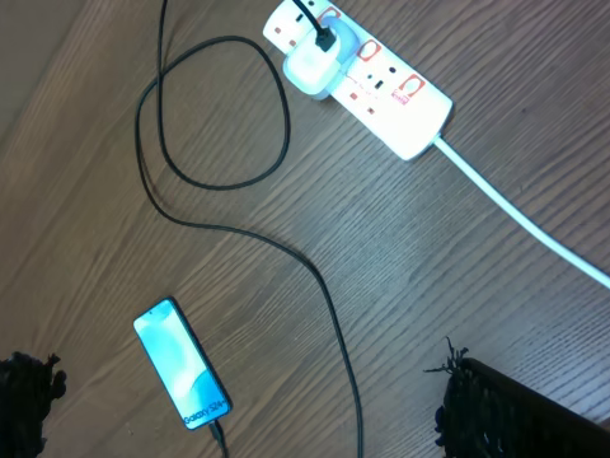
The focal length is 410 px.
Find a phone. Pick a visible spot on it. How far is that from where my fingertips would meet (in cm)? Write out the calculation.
Where the fingertips would meet: at (250, 378), depth ≈ 9.5 cm
Phone: at (169, 341), depth ≈ 52.4 cm
Forward = object depth − fingertip depth = 52.4 − 9.5 = 42.9 cm
Right of the fingertips ≈ -10.4 cm
Down from the fingertips ≈ 11.1 cm
Distance = √(forward² + right² + down²) = √(42.9² + (-10.4)² + 11.1²) = 45.5 cm
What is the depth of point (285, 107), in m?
0.451
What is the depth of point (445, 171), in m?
0.389
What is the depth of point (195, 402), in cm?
51.4
